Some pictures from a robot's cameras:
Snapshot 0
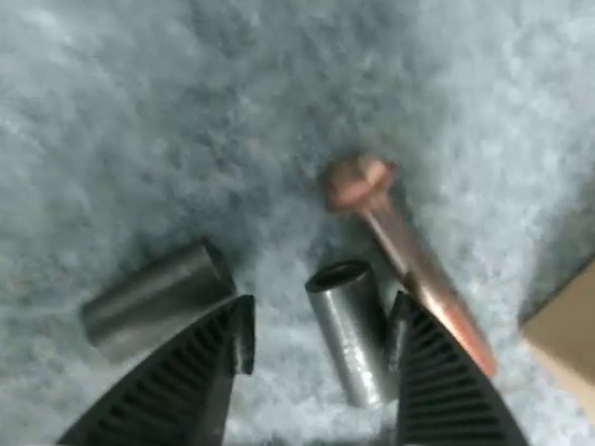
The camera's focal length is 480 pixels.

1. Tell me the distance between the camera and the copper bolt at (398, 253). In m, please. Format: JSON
{"estimate_m": 0.123}
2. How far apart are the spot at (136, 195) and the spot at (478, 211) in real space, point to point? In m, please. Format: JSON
{"estimate_m": 0.090}
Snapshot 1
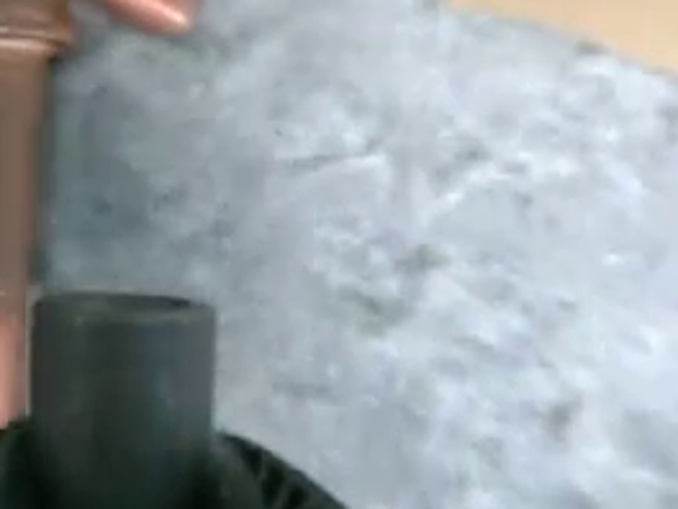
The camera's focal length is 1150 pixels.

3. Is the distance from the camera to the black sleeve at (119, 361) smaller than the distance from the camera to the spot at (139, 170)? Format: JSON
{"estimate": true}
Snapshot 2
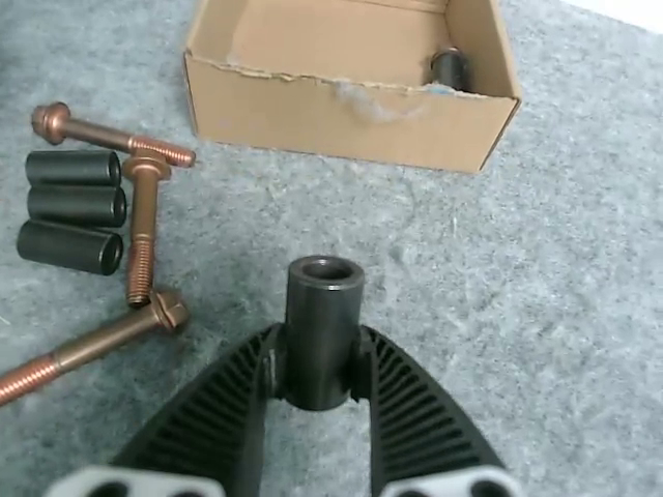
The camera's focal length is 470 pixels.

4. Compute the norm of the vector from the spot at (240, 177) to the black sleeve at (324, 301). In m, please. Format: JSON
{"estimate_m": 0.136}
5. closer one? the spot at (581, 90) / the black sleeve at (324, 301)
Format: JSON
{"estimate": "black sleeve at (324, 301)"}
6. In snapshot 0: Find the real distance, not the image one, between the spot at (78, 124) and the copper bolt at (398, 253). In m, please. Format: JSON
{"estimate_m": 0.084}
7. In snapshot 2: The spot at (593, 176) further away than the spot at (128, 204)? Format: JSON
{"estimate": true}
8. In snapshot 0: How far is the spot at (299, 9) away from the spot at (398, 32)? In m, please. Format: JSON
{"estimate_m": 0.025}
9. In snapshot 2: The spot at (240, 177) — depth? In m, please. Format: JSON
{"estimate_m": 0.234}
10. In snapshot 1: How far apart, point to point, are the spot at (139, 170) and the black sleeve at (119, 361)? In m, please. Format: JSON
{"estimate_m": 0.062}
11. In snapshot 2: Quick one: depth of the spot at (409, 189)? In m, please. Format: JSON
{"estimate_m": 0.246}
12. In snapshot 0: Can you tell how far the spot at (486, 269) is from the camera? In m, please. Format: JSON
{"estimate_m": 0.135}
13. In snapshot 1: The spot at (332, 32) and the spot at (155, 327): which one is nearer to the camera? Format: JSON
{"estimate": "spot at (155, 327)"}
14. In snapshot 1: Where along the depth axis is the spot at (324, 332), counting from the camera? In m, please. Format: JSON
{"estimate_m": 0.176}
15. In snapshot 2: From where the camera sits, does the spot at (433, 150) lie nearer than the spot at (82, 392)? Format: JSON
{"estimate": false}
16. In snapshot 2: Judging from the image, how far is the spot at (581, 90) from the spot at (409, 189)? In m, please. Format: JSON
{"estimate_m": 0.161}
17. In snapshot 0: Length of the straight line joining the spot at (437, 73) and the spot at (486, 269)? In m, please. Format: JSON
{"estimate_m": 0.055}
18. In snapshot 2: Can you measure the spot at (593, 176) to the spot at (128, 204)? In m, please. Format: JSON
{"estimate_m": 0.250}
